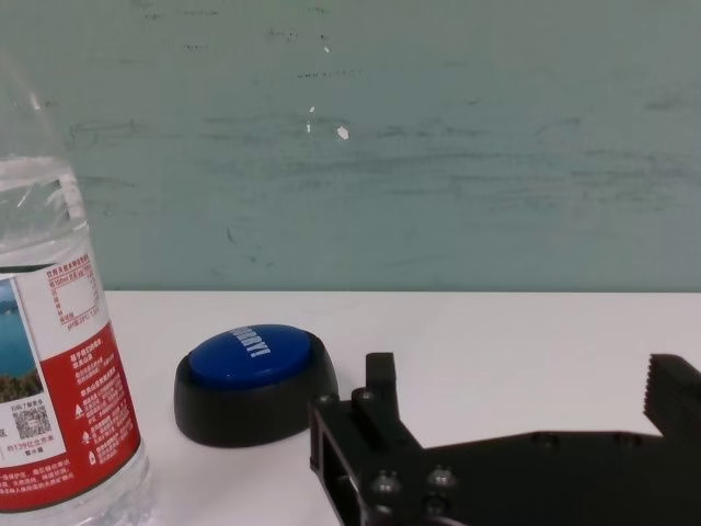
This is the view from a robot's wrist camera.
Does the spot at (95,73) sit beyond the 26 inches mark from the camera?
no
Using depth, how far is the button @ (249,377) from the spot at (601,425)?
7 inches
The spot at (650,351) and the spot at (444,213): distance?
7 inches
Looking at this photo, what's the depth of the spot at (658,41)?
16 inches
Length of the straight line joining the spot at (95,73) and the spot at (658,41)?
16 inches
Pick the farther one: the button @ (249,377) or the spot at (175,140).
the spot at (175,140)
